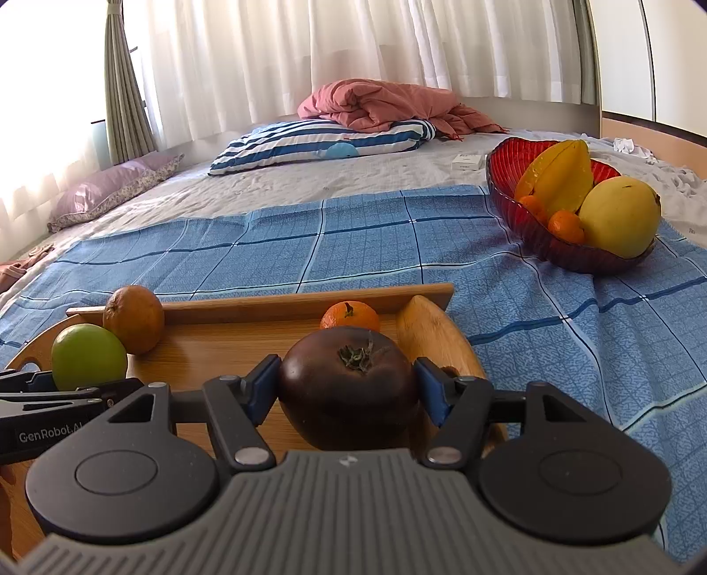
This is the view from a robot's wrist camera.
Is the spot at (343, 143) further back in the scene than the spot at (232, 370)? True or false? true
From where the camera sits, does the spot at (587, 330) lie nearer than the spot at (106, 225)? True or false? true
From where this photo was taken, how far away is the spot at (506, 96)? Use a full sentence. The distance from the camera to the spot at (506, 96) is 47.9 inches.
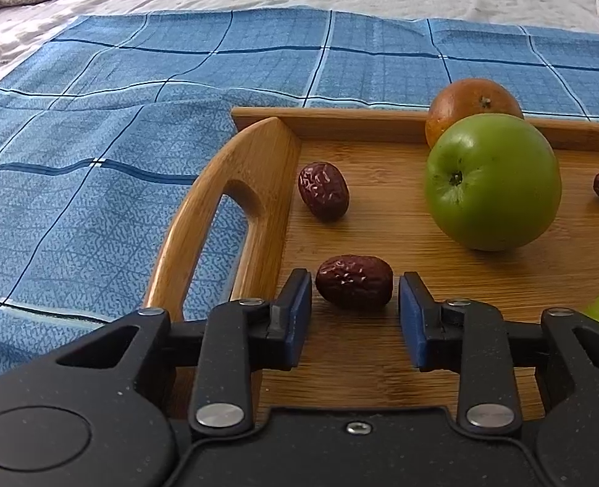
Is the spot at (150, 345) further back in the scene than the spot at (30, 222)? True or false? false
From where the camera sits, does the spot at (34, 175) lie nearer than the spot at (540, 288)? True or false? false
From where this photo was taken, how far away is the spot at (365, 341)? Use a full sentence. The distance from the camera to the spot at (365, 341) is 6.5 inches.
